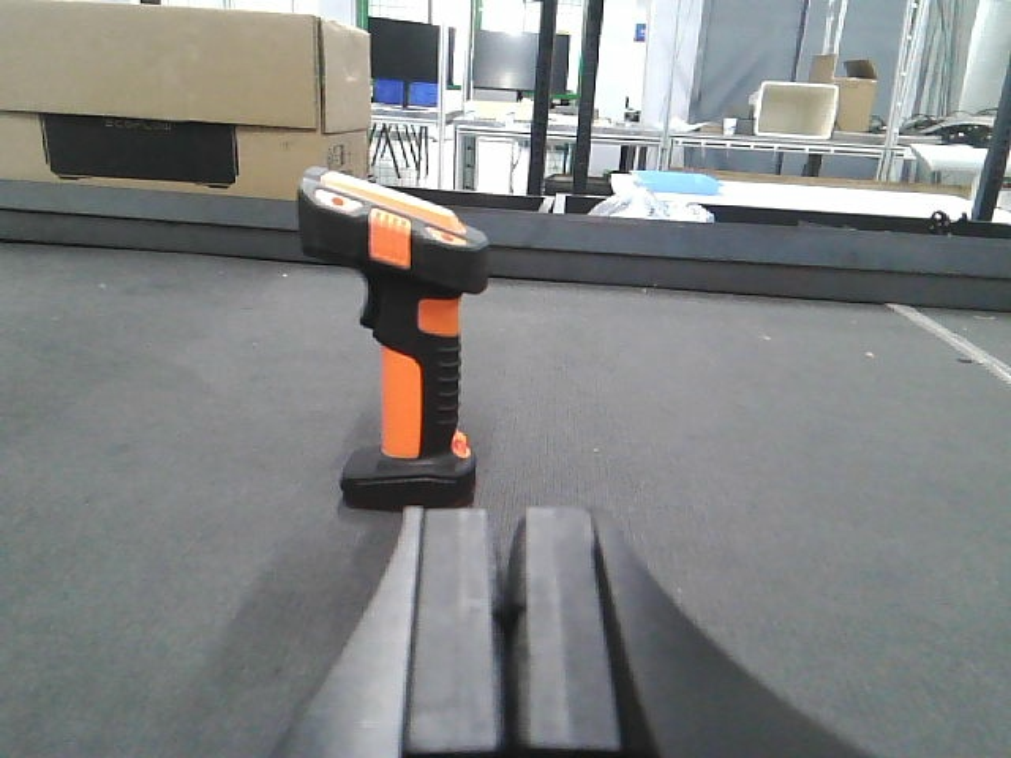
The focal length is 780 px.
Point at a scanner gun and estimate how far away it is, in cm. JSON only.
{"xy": [403, 349], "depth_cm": 41.8}
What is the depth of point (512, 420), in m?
0.58
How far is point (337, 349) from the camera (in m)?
0.70
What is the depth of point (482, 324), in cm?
78.8
